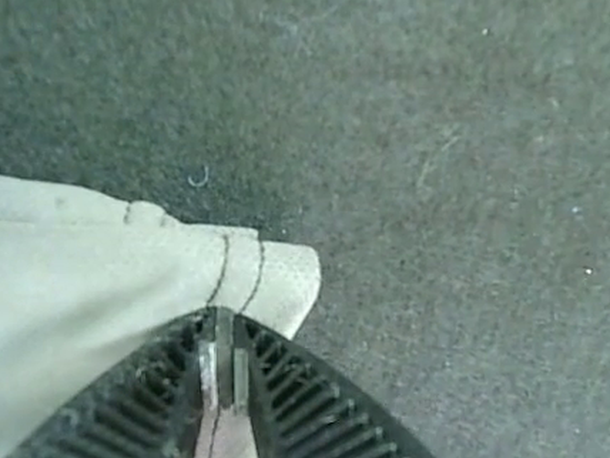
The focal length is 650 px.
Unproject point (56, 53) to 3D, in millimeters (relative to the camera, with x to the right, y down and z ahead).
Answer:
(-48, -34, 123)

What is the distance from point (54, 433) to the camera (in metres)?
0.090

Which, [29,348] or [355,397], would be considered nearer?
[355,397]

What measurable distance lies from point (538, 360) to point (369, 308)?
4.0cm

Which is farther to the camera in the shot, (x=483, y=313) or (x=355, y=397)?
(x=483, y=313)

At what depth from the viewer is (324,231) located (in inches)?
5.40

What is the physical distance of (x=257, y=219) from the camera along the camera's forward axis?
135 mm

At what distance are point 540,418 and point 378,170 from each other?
7.1 centimetres

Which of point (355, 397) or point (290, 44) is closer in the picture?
point (355, 397)

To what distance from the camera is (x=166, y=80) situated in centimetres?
12.5

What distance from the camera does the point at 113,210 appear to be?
12.9cm

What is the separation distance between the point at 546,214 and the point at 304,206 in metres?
0.050

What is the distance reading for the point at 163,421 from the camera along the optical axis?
0.098m

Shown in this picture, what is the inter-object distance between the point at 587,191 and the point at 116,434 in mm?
104

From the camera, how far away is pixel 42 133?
0.126 m

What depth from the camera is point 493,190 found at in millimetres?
137

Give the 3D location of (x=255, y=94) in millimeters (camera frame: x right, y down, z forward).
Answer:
(-10, -26, 127)

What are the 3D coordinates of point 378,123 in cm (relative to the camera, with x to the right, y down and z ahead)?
(1.5, -2.1, 13.1)

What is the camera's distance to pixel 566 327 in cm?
14.8

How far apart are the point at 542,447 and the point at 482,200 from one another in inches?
2.48

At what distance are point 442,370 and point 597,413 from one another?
38mm
